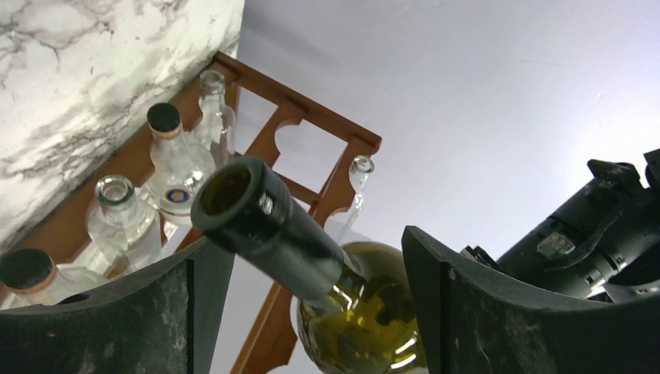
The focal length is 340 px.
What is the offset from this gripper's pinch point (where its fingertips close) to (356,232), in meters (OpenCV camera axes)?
(0.069, 0.093, 0.720)

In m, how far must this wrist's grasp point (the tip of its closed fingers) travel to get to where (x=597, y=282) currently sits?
0.207

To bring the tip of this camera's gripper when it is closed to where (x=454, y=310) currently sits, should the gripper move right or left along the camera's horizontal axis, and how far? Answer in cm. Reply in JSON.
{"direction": "right", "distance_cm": 3.7}

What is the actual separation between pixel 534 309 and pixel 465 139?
0.576m

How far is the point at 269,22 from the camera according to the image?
53.6cm

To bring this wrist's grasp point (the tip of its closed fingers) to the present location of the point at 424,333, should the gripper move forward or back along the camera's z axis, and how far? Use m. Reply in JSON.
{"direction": "back", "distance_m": 0.033}

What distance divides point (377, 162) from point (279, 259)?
58.9cm

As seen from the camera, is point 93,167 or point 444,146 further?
point 444,146

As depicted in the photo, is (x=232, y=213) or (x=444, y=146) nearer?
(x=232, y=213)

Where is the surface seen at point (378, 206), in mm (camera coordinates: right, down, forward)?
(107, 41, 778)

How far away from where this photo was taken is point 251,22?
544 mm

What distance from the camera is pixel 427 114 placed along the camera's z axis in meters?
0.571

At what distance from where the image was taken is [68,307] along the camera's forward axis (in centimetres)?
6.3

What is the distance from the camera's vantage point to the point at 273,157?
1.399 feet

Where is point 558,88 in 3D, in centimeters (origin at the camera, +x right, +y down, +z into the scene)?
(32.4, -14.4, 47.8)

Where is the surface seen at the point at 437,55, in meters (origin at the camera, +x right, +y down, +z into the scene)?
(0.155, -0.197, 0.497)

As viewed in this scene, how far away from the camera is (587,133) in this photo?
0.511 m

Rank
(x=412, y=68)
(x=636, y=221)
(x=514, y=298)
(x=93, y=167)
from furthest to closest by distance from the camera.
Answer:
(x=412, y=68) → (x=93, y=167) → (x=636, y=221) → (x=514, y=298)

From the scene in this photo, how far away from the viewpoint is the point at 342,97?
60.0cm

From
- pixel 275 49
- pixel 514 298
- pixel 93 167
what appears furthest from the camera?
pixel 275 49

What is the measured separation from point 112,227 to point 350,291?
0.973 ft

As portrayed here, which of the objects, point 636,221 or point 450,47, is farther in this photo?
point 450,47

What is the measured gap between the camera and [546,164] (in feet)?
1.870

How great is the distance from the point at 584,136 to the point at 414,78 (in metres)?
0.277

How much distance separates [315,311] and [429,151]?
53.1 centimetres

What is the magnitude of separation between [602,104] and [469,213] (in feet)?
0.997

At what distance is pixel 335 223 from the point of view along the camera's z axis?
44.1 centimetres
